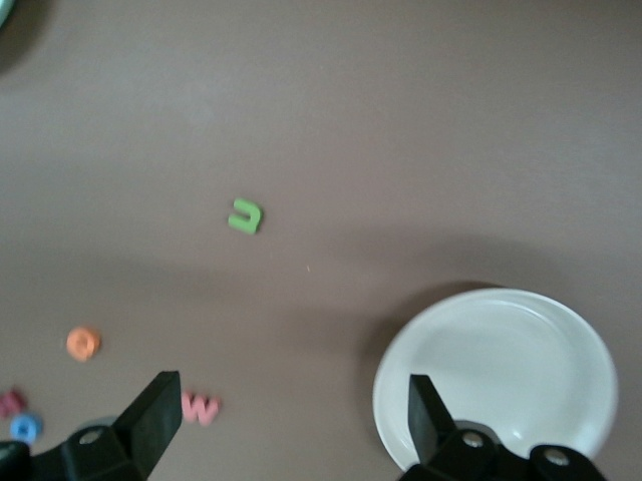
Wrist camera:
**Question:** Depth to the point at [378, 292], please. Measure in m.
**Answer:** 0.334 m

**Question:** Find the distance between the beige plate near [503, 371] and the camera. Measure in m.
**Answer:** 0.338 m

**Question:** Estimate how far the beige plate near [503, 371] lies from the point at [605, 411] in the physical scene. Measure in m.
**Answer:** 0.086 m

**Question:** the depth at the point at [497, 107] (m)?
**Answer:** 0.303 m

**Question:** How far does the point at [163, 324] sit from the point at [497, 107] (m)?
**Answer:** 0.337 m

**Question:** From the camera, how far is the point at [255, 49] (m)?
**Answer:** 0.303 m

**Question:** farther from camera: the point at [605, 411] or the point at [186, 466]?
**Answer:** The point at [186, 466]

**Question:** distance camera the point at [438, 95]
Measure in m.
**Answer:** 0.304 m

